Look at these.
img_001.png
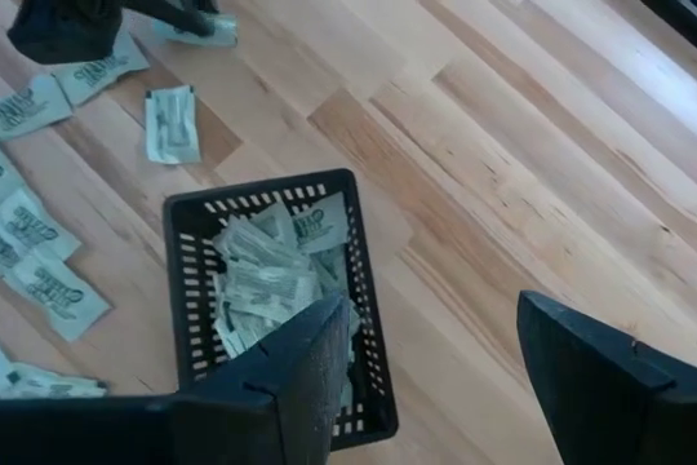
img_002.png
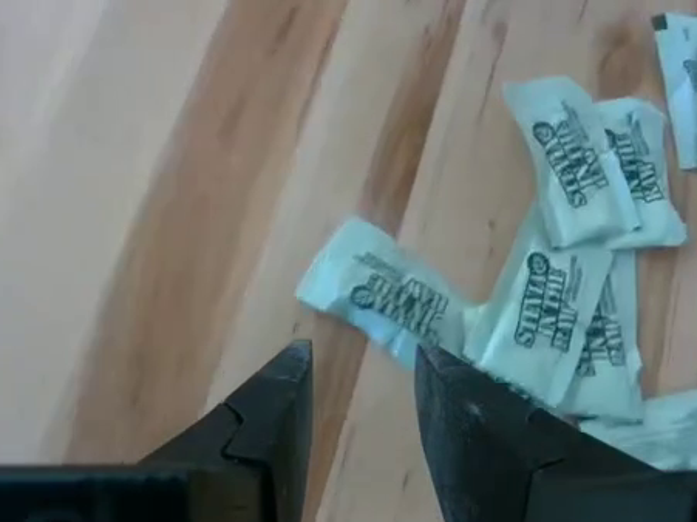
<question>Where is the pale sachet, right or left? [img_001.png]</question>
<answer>Left</answer>
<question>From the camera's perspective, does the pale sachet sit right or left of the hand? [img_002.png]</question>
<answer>Right</answer>
